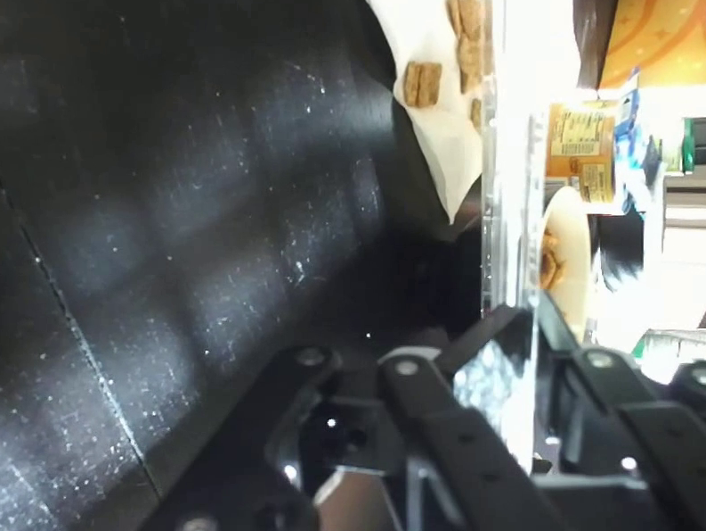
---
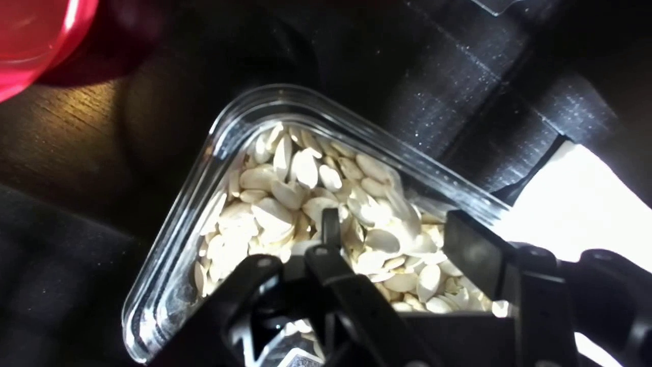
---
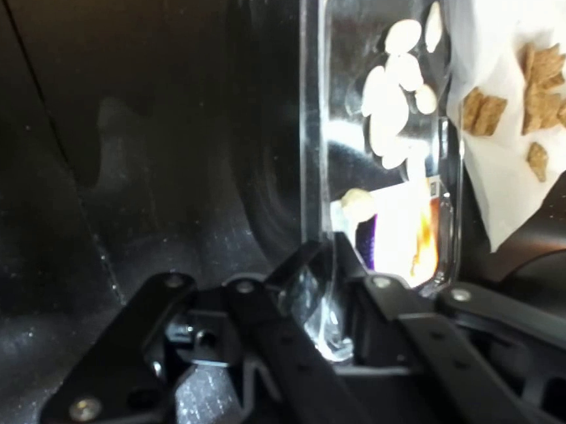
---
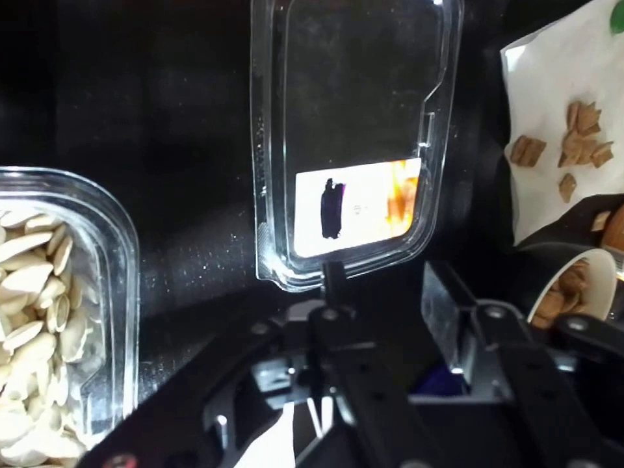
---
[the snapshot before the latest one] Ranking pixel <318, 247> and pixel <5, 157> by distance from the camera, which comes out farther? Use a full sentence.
Between pixel <5, 157> and pixel <318, 247>, the one that lies farther from the camera is pixel <318, 247>.
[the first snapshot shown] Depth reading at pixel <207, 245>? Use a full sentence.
The depth of pixel <207, 245> is 21.3 cm.
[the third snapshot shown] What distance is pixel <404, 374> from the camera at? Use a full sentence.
The range from the camera to pixel <404, 374> is 9.9 cm.
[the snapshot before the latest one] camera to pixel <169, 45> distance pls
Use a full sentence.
From the lens, pixel <169, 45> is about 15.4 cm away.
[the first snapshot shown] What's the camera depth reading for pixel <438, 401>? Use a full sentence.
From where the picture was taken, pixel <438, 401> is about 11.4 cm away.
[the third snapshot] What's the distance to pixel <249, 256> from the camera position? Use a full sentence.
The range from the camera to pixel <249, 256> is 18.5 cm.
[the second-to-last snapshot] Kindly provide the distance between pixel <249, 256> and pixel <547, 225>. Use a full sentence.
As the crow flies, pixel <249, 256> to pixel <547, 225> is 23.3 cm.
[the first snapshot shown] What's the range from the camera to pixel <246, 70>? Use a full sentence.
From the look of it, pixel <246, 70> is 22.2 cm from the camera.
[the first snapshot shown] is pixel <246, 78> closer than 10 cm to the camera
No
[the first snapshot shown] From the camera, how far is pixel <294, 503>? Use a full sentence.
Seen from the camera, pixel <294, 503> lies at a depth of 9.1 cm.
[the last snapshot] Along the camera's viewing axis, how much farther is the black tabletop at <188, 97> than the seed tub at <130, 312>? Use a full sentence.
Depth-wise, the black tabletop at <188, 97> exceeds the seed tub at <130, 312> by 5.4 cm.
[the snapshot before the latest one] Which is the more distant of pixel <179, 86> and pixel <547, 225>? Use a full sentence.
Of pixel <179, 86> and pixel <547, 225>, the one with the larger depth is pixel <547, 225>.
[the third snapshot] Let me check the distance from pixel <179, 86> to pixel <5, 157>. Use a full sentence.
The distance from pixel <179, 86> to pixel <5, 157> is 5.9 cm.
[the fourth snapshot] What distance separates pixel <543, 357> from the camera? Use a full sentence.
Relative to the camera, pixel <543, 357> sits at a depth of 10.1 cm.
